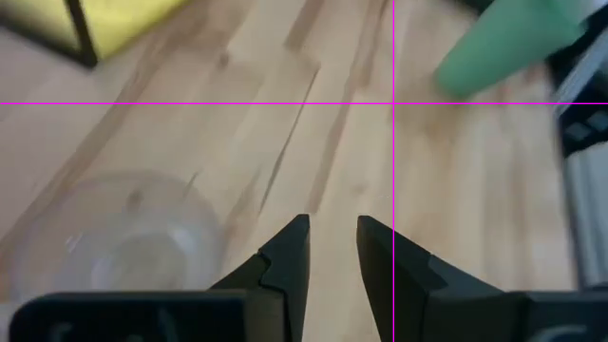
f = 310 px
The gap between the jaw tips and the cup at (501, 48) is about 30.7 centimetres.
